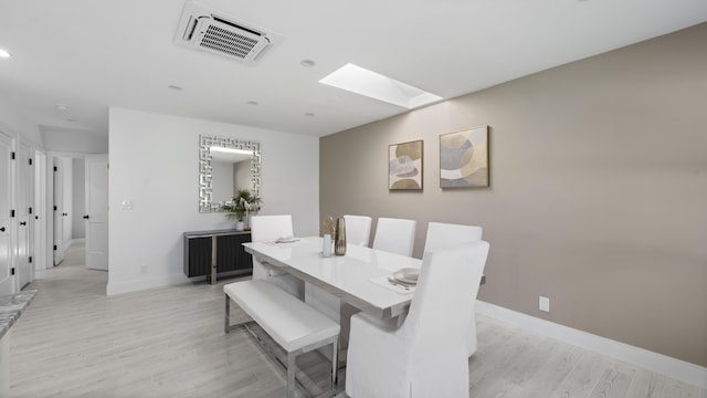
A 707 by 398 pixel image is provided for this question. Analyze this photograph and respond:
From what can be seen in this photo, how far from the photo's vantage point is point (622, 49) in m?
2.33

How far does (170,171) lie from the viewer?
4195 mm

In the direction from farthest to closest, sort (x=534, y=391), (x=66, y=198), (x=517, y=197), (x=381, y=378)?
(x=66, y=198)
(x=517, y=197)
(x=534, y=391)
(x=381, y=378)

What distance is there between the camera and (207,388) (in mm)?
1949

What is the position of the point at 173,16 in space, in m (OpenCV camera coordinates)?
(-1.12, -1.14, 1.92)

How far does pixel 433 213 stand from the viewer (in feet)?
12.0

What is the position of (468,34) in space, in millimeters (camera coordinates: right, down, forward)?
(808, -1148, 2158)

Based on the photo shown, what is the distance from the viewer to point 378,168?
4.42 m

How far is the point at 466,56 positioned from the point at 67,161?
920 cm

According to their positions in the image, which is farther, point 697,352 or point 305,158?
point 305,158

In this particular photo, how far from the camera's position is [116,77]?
2871 millimetres

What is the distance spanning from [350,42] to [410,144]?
6.11ft

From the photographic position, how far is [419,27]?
206 cm

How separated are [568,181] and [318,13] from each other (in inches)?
92.7

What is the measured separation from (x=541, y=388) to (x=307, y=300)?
1746mm

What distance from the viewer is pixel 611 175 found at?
2.37 m

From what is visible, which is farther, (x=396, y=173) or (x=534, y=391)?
(x=396, y=173)

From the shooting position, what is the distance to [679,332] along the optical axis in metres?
2.08

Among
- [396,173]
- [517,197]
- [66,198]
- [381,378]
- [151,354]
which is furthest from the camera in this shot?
[66,198]

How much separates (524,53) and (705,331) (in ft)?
7.38

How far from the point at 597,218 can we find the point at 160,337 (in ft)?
12.2

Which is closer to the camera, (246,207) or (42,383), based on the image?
(42,383)

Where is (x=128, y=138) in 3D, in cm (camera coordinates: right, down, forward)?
(-284, -76, 389)
